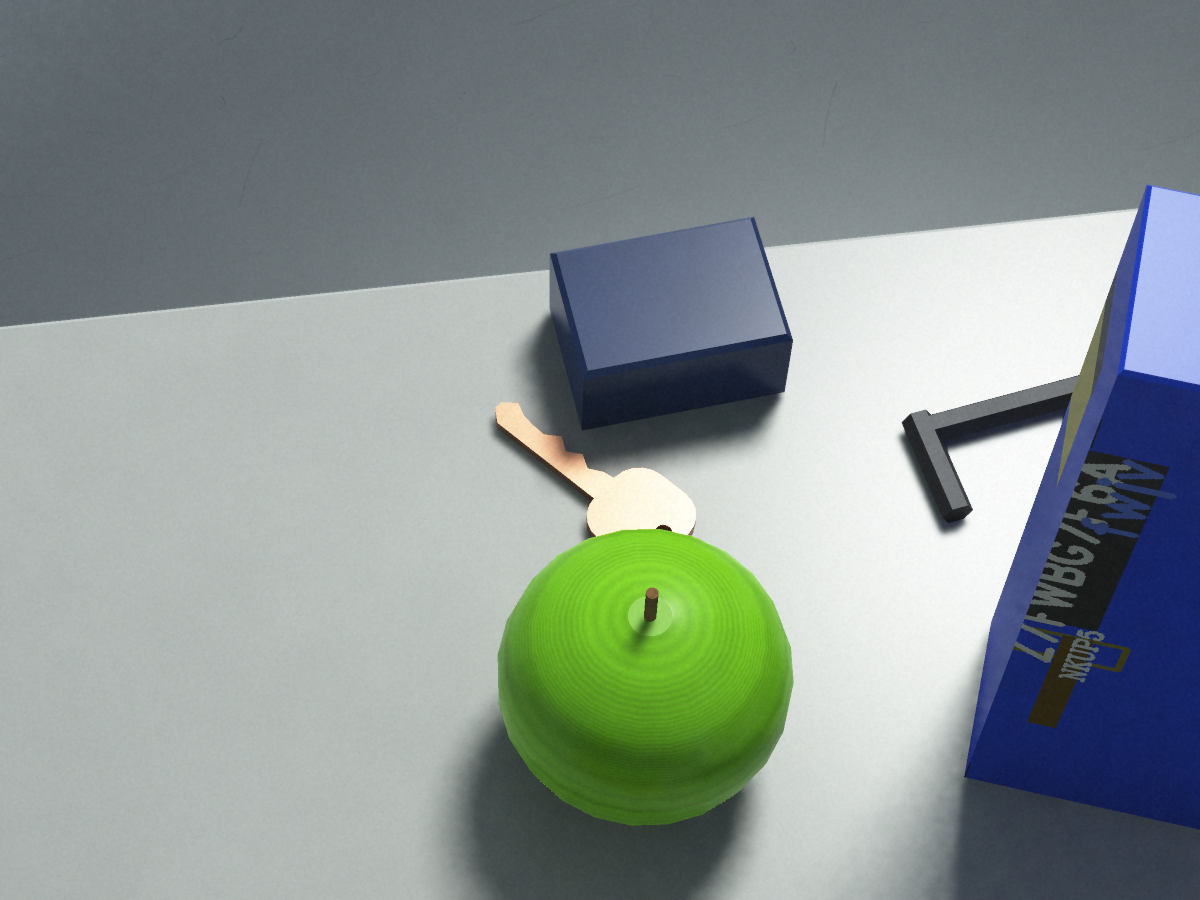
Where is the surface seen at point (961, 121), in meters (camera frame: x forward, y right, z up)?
(1.491, 0.212, 0.192)

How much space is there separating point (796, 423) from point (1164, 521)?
0.16m

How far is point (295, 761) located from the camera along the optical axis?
546 millimetres

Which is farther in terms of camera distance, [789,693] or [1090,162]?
[1090,162]

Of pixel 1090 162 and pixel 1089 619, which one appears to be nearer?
pixel 1089 619

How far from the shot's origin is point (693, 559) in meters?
0.51

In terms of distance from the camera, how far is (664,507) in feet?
1.88

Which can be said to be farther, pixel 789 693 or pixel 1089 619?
pixel 789 693

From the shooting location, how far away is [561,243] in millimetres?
1442

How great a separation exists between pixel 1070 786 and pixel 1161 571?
9.9 centimetres

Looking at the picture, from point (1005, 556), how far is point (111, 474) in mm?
203

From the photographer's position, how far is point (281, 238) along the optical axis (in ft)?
4.72

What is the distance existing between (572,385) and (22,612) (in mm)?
134

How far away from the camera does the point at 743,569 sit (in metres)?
0.52

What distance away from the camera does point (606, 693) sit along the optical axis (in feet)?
1.64

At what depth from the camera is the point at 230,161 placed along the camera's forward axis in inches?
57.69

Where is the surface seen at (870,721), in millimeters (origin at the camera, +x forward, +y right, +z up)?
(554, 59, -59)

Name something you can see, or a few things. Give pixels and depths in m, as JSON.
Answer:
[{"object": "key", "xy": [605, 492], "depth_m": 0.576}]
